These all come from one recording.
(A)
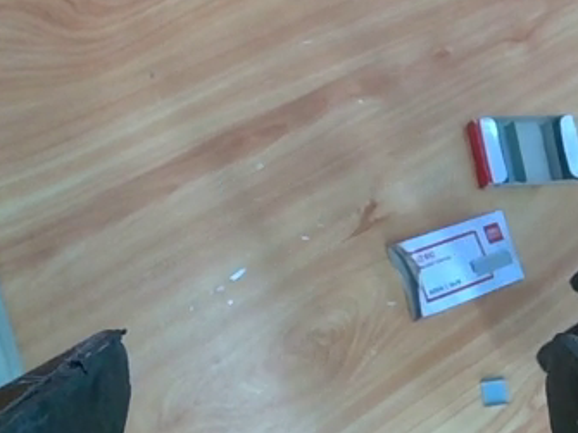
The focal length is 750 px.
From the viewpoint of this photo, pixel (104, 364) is 13.4 cm away.
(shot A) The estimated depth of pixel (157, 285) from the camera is 33.0 cm.
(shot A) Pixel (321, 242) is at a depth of 36.2 cm.
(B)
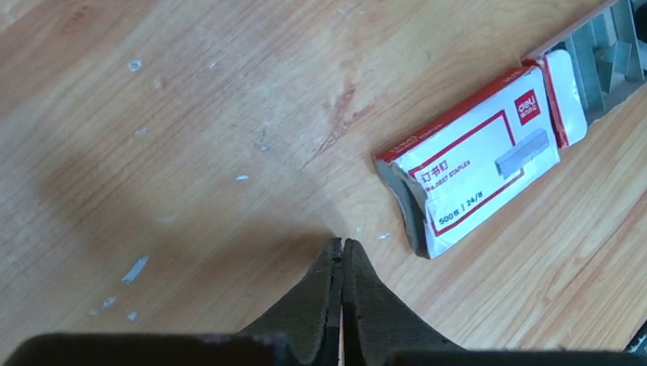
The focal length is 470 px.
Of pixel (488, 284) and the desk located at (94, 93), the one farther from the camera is pixel (488, 284).
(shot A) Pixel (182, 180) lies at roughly 34.6 cm from the camera.
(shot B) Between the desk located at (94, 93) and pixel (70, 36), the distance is 1.4 cm.
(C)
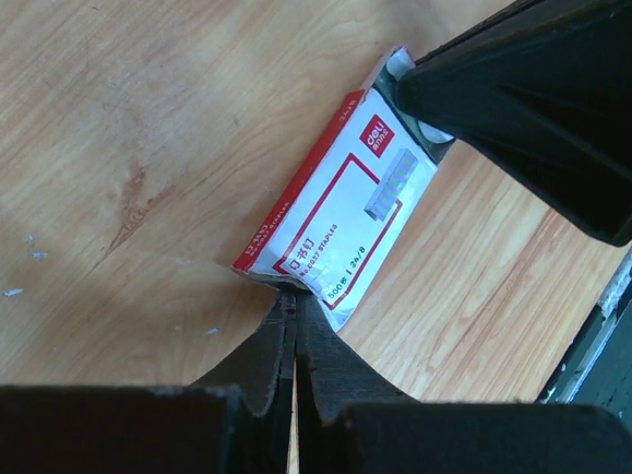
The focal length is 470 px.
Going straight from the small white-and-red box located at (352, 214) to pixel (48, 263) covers 8.7 cm.
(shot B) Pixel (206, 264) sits 13.7 cm from the camera.
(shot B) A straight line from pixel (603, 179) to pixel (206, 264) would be 17.6 cm long.
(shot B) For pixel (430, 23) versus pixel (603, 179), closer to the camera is pixel (430, 23).
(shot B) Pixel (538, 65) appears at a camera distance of 16.3 cm.
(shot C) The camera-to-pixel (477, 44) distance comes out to 12.4 cm.
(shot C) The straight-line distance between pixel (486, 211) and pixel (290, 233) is 9.5 cm.
